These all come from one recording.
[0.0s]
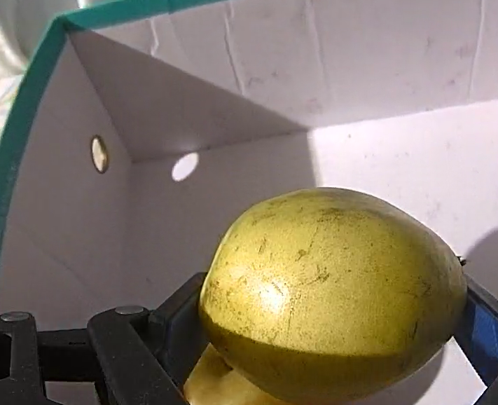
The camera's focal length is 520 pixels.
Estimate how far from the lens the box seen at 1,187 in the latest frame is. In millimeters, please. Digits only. 173
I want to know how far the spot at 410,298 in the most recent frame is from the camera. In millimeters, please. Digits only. 105
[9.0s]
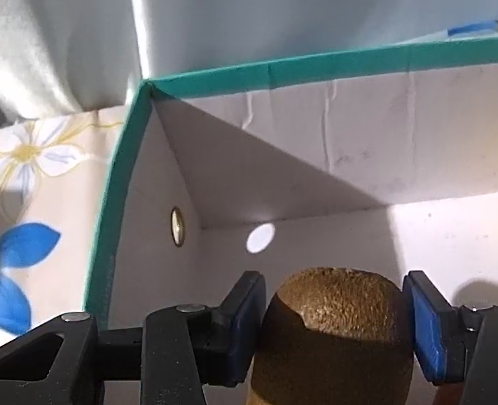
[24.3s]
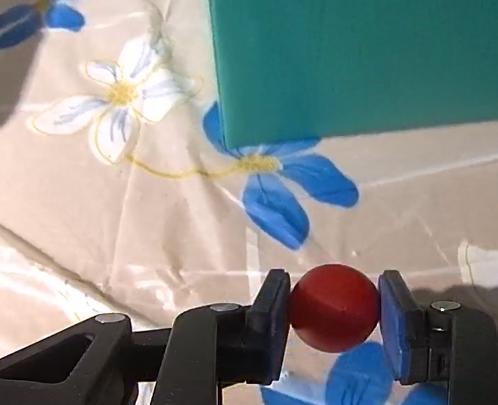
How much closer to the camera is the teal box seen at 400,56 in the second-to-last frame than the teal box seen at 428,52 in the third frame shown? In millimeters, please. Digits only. 33
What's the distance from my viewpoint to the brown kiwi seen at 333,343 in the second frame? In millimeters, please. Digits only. 121
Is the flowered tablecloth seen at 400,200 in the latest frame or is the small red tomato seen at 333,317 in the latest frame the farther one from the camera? flowered tablecloth
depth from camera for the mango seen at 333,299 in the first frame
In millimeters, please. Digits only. 104
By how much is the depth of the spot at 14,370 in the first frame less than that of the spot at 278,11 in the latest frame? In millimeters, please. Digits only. 140
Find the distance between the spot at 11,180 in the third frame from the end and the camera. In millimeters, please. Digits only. 180
